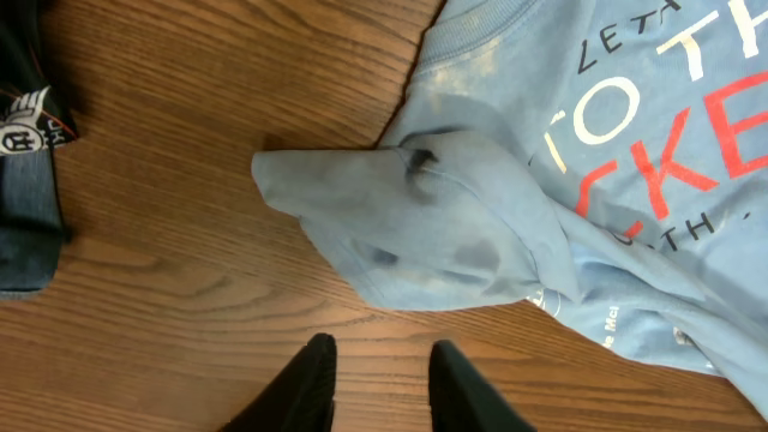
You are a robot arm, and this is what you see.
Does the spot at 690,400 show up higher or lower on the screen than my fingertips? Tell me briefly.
The spot at 690,400 is lower in the camera image.
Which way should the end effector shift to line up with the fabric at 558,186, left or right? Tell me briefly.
My answer: right.
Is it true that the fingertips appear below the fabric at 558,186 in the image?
Yes.
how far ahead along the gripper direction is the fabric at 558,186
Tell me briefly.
0.144 m more.
